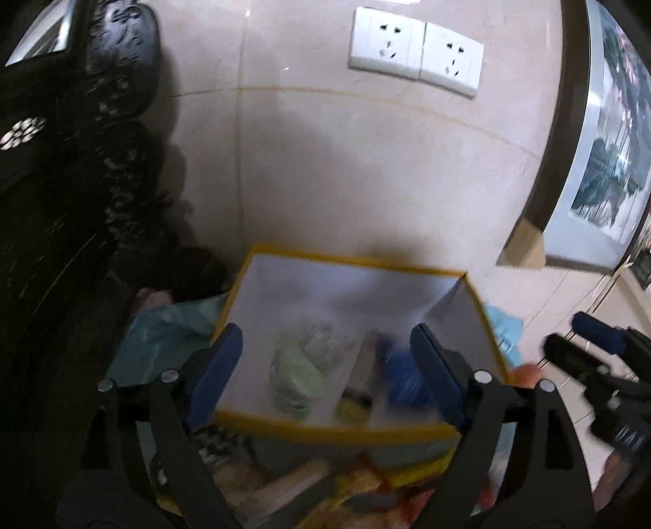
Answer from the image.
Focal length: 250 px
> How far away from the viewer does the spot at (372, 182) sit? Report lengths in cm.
Depth: 32.6 cm.
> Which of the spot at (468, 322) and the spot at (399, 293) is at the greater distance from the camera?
The spot at (399, 293) lies farther out.
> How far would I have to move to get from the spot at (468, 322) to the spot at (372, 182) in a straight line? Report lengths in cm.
My estimate is 24.4 cm.
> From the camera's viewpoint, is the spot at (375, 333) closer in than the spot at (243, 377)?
no
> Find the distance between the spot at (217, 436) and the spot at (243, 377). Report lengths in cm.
9.1 cm
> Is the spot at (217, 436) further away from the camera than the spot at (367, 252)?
no
